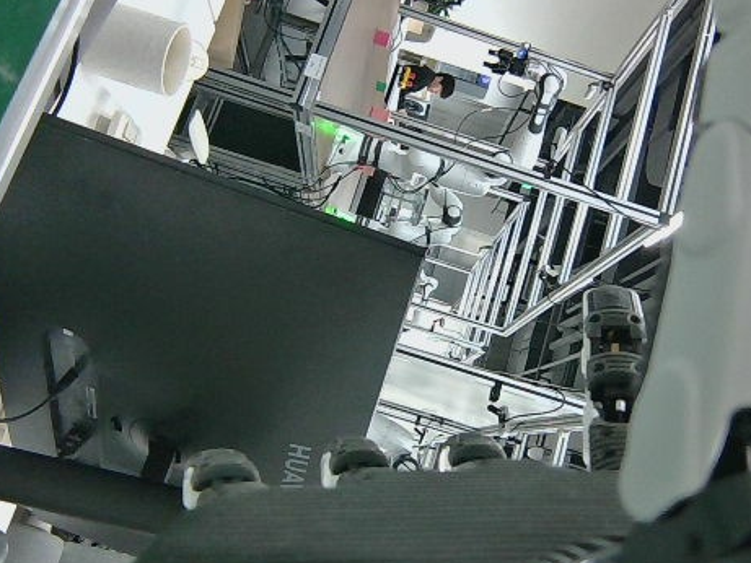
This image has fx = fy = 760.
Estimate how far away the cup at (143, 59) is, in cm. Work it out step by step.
Actual size ≈ 7.9 cm
Opposite edges: (135, 86), (158, 17)
Size in the image = sqrt((158 - 135)^2 + (86 - 17)^2) = 73 px
Distance = focal length * actual size / size in the image = 760 * 7.9 / 73 = 82.2 cm
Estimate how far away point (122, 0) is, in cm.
86.3
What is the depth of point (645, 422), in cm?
8.5
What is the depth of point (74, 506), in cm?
56.2
